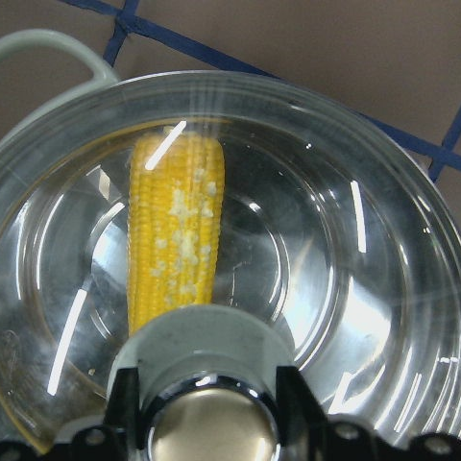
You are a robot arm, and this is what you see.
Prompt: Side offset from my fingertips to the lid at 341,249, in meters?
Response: 0.085 m to the right to line up with the lid at 341,249.

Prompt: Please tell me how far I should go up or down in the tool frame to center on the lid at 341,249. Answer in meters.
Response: The gripper's vertical error to the lid at 341,249, expressed in its own frame, is 0.037 m up.

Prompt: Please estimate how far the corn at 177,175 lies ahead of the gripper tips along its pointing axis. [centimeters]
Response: Close to 6.7 cm.

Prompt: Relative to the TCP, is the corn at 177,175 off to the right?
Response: No.

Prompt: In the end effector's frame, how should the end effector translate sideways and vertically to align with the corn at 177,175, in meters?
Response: To line the gripper up with the corn at 177,175 in its own frame, it should move 0.011 m to the left and 0.079 m up.

